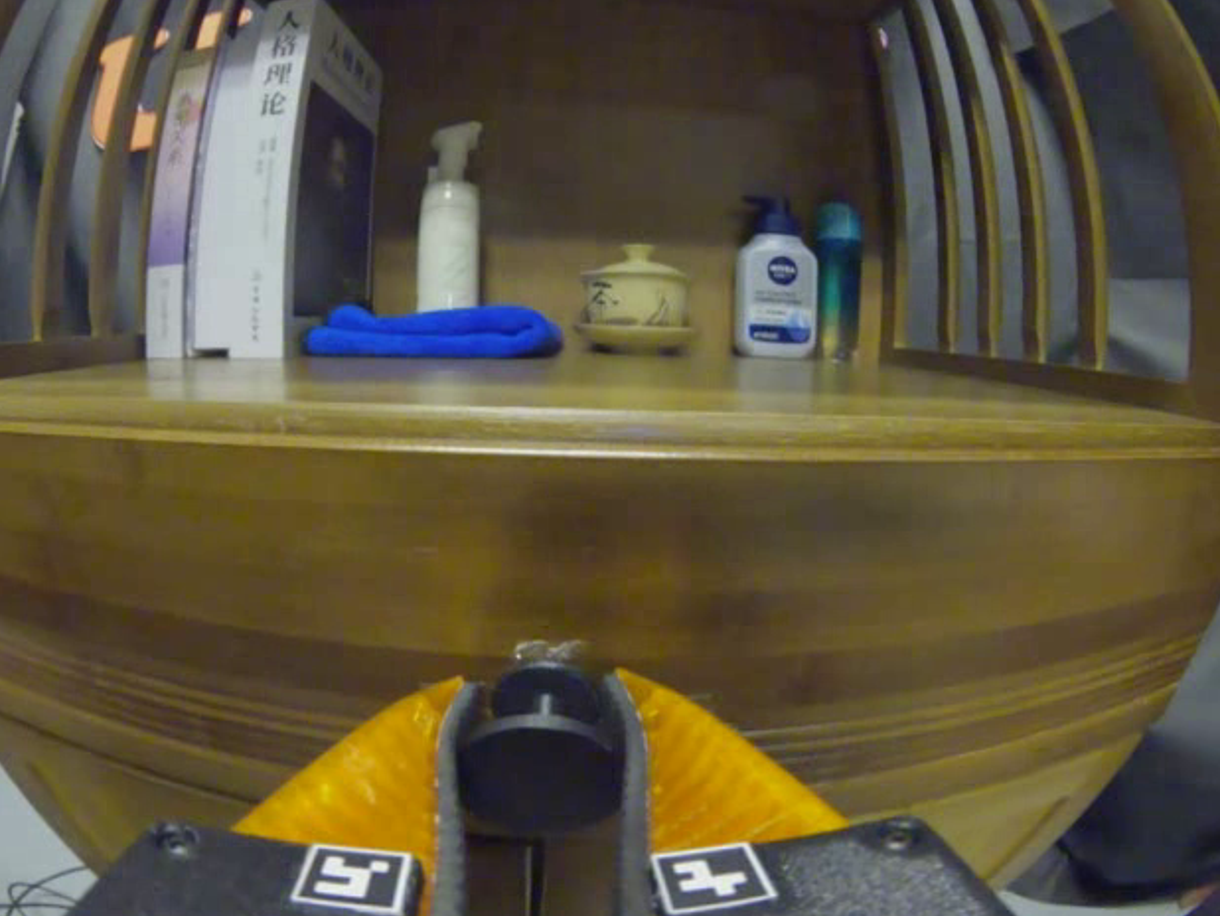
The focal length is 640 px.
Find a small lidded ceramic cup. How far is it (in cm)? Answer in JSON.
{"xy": [636, 299], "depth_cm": 39.9}
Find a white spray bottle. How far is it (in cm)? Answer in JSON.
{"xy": [449, 224], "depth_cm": 42.0}
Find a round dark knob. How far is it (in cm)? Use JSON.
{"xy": [537, 741], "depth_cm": 10.2}
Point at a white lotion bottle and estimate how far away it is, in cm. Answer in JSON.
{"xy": [774, 283], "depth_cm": 43.5}
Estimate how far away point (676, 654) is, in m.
0.141
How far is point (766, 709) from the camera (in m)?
0.143
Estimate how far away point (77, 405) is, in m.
0.150
